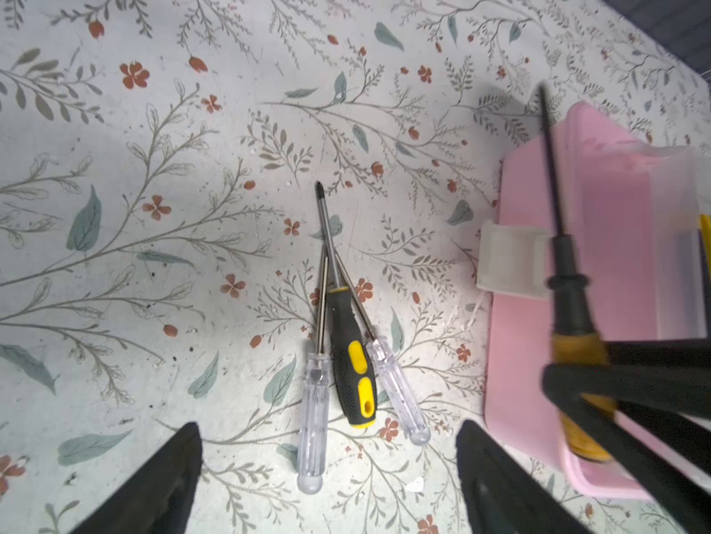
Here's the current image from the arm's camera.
Input: Tell me the distance from the viewpoint to the spot at pixel (444, 225). Give it in millimeters. Roughly is fine. Digits only.
Output: 271
Input: Estimate the camera's range to the spot at pixel (174, 362). Give it in millimeters. Roughly is fine. Digits only.
Output: 165
Input: Depth of the spot at pixel (656, 473) from the viewer, in millimeters? Roughly is fine. Digits only.
Output: 121
Input: Which one is closer up, the spot at pixel (313, 39) or the spot at pixel (551, 33)?
Output: spot at pixel (313, 39)
Input: camera to the spot at pixel (669, 333) distance pls
Give it in millimeters. Roughly is fine. Digits only.
Output: 247
Input: Give me the range from the camera to the spot at pixel (144, 393). Give it in millimeters. Roughly is fine. Digits only.
Output: 156
Input: What's the length of the vector from the spot at pixel (313, 39) to the spot at pixel (174, 362), in millimeters? Roughly is fine. Digits only.
Output: 242
